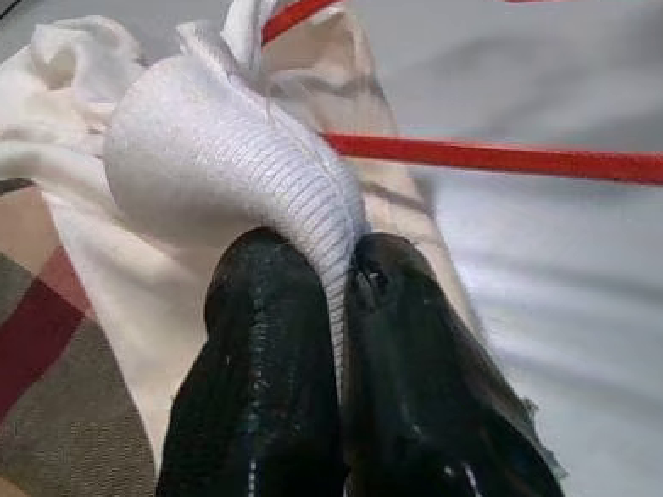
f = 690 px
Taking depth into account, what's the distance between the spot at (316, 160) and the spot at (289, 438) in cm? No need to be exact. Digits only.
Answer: 4
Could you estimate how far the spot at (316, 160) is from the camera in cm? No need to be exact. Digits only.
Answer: 9
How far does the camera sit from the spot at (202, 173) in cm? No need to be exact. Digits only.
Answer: 9
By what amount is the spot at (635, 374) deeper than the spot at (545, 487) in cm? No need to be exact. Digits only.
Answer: 15
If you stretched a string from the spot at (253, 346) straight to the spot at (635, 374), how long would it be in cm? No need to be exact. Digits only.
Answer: 18
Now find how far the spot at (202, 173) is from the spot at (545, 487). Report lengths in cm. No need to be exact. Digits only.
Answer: 5
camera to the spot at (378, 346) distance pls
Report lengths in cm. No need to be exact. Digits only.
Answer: 7
